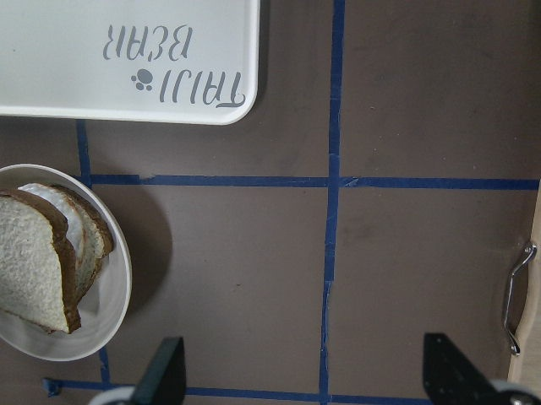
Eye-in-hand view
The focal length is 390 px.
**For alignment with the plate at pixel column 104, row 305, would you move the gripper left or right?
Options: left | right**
left

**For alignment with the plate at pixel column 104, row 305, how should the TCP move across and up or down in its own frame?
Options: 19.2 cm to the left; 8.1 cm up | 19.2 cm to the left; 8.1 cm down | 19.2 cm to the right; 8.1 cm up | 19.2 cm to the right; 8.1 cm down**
19.2 cm to the left; 8.1 cm down

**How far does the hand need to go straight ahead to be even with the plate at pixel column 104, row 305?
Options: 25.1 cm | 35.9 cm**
25.1 cm

